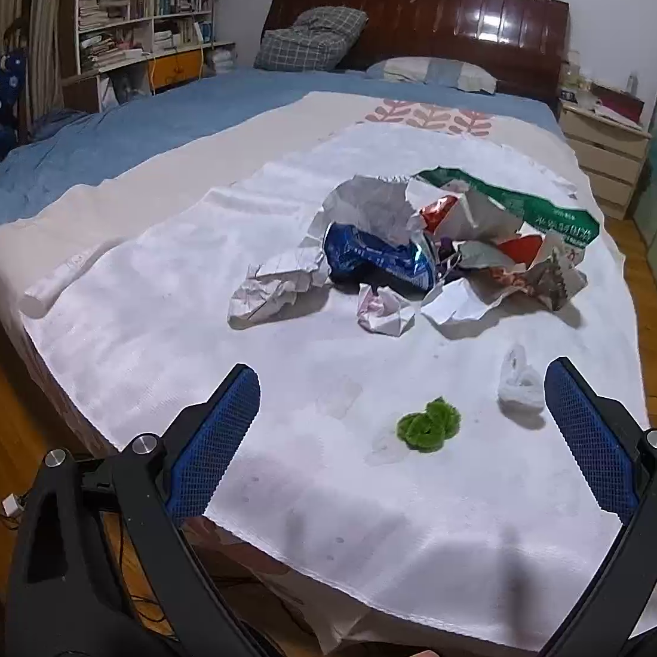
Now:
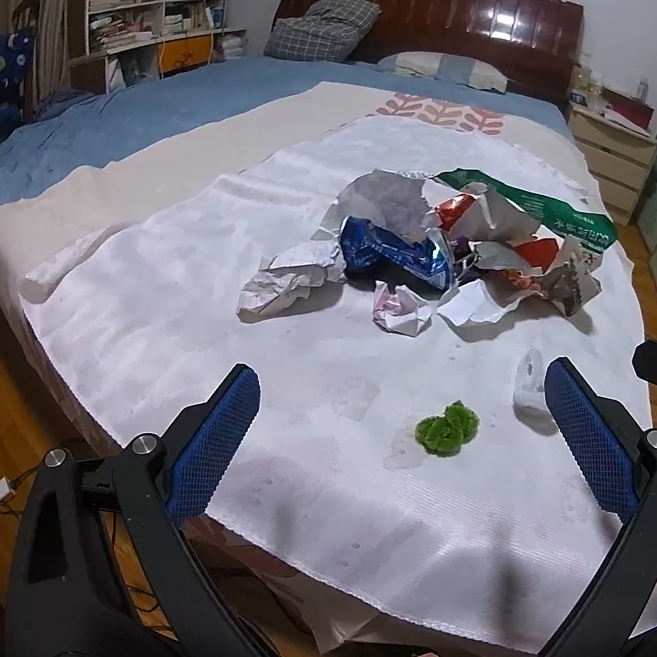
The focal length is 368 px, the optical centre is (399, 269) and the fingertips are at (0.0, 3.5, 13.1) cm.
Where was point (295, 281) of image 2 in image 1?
[281, 287]
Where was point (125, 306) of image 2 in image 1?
[121, 317]
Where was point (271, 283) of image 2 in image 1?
[258, 290]
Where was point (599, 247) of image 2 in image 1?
[581, 242]
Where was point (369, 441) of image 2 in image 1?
[351, 438]
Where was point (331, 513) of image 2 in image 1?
[316, 508]
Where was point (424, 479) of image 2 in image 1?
[406, 474]
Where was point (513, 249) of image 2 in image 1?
[496, 247]
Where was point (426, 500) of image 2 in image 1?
[408, 494]
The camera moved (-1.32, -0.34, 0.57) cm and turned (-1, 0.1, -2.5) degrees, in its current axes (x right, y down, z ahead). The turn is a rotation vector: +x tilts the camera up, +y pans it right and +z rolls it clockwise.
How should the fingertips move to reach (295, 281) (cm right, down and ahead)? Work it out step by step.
In image 1: (281, 287)
Lens distortion: too large to triangulate
Depth by eye ≈ 25.1 cm
Right of the camera ≈ -7.4 cm
Down from the camera ≈ 0.9 cm
Offset = (right, down, depth) − fingertips = (-7.4, 0.9, 25.1) − (0.0, 3.5, 13.1) = (-7.4, -2.6, 12.0) cm
Between the fingers? no
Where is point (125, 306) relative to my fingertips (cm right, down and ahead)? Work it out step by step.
In image 1: (121, 317)
Lens distortion: too large to triangulate
Depth by eye ≈ 22.6 cm
Right of the camera ≈ -21.3 cm
Down from the camera ≈ 2.9 cm
Offset = (right, down, depth) − fingertips = (-21.3, 2.9, 22.6) − (0.0, 3.5, 13.1) = (-21.3, -0.6, 9.5) cm
Between the fingers? no
